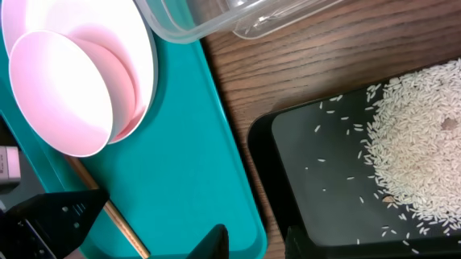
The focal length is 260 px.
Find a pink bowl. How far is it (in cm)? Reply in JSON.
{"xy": [70, 80], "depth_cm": 28.9}
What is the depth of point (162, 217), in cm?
33.0
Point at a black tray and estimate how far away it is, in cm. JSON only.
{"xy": [312, 195], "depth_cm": 25.5}
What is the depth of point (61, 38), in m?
0.224
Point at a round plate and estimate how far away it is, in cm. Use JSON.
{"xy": [105, 22], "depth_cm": 25.4}
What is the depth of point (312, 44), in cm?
21.4
